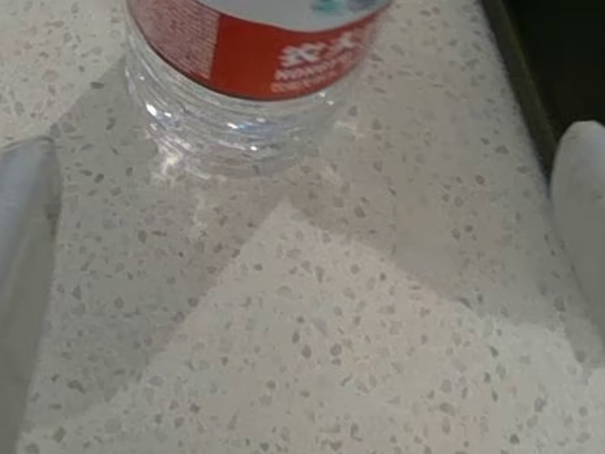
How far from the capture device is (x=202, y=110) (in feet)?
0.71

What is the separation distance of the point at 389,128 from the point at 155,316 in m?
0.10

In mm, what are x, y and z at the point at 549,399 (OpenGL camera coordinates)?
(72, -51, -258)

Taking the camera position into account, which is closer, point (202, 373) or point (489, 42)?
point (202, 373)

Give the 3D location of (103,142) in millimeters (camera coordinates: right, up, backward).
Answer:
(-62, 26, -258)

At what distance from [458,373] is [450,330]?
0.042ft

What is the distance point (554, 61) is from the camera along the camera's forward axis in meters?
0.29

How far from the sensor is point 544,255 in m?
0.27

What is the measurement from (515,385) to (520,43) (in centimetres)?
10.7

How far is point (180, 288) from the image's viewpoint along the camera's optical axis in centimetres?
24.9

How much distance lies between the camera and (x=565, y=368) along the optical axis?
10.30 inches

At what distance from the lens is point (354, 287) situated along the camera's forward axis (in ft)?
0.85

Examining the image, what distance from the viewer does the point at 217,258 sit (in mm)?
254

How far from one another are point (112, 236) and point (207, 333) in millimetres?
40

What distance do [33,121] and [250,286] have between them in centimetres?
8.4

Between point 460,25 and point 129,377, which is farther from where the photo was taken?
point 460,25

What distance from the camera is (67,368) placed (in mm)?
236

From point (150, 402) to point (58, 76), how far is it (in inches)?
4.16

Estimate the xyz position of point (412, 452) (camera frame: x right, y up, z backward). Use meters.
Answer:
(0.031, -0.064, -0.246)

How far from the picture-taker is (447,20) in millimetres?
293

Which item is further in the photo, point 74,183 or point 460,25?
point 460,25
